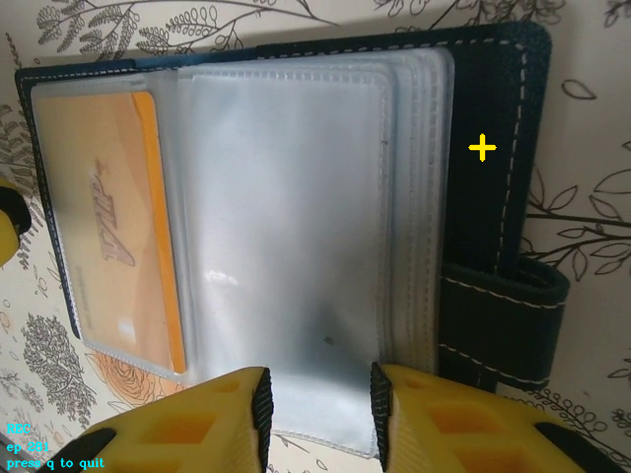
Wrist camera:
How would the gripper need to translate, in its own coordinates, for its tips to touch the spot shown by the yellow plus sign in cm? It needs 2.9 centimeters right, 5.7 centimeters up and 0.0 centimeters forward.
